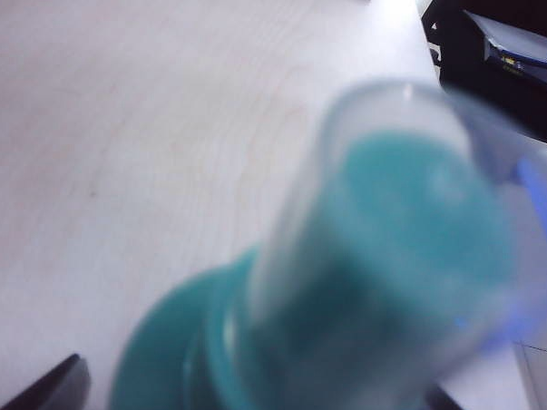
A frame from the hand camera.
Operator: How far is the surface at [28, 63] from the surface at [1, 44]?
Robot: ~1.8 cm
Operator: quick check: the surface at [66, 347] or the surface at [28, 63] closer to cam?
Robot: The surface at [66, 347]
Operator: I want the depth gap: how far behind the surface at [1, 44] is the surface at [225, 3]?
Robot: ~8.7 cm
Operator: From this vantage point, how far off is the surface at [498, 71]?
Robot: ~98.3 cm
